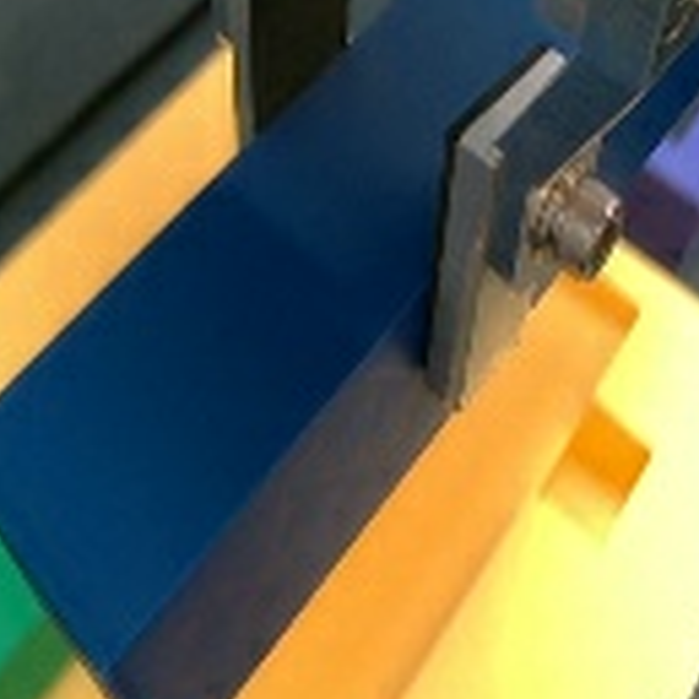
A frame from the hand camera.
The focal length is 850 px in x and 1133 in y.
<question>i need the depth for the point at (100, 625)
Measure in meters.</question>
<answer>0.103 m</answer>
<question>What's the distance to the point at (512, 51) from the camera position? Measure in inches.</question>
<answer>5.9 in</answer>
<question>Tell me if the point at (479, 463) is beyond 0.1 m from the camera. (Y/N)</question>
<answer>Y</answer>
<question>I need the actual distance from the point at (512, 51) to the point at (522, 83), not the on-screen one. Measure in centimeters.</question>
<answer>3.8 cm</answer>
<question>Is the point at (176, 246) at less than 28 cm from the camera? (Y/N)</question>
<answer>Y</answer>
